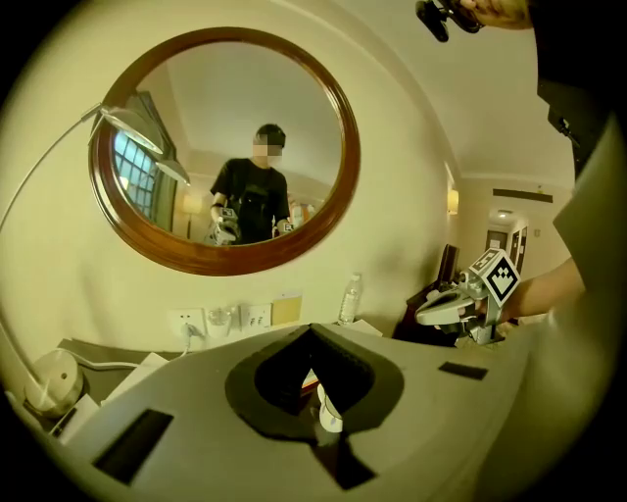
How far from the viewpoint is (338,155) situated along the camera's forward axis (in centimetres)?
45.7

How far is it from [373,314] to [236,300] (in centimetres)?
73.3

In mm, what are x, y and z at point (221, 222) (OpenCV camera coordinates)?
(-203, -62, 313)

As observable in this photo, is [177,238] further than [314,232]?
No

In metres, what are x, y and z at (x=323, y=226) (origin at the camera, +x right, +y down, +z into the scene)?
(0.044, -0.066, 0.444)

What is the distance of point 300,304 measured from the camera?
0.479 meters

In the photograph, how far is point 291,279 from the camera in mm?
447

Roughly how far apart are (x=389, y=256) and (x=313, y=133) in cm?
67.2

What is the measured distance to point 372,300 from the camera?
727 mm

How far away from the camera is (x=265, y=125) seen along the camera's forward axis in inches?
12.53

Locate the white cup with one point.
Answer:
(328, 412)

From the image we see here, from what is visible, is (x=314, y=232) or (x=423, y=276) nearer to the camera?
(x=314, y=232)

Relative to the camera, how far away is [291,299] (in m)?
0.458

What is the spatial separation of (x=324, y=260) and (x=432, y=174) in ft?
4.509

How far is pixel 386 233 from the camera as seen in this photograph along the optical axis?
0.686 m

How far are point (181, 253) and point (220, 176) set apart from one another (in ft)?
0.634

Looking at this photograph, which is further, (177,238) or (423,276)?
(423,276)

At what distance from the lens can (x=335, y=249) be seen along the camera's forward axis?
51.9cm
